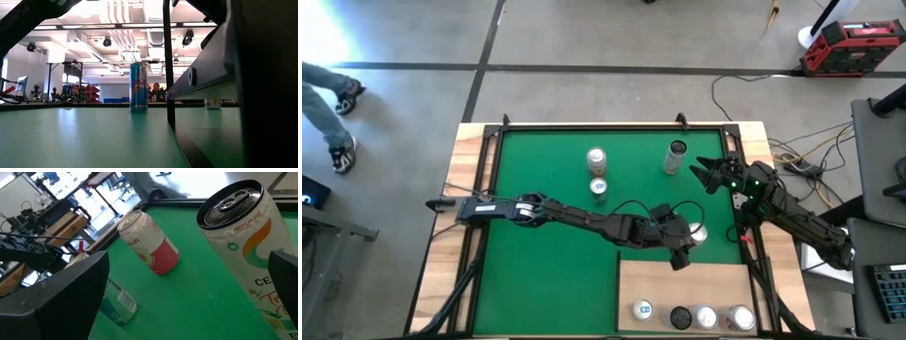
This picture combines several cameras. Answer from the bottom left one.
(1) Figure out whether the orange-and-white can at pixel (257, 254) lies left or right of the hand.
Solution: right
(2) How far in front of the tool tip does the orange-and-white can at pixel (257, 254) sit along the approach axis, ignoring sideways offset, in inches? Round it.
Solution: 2
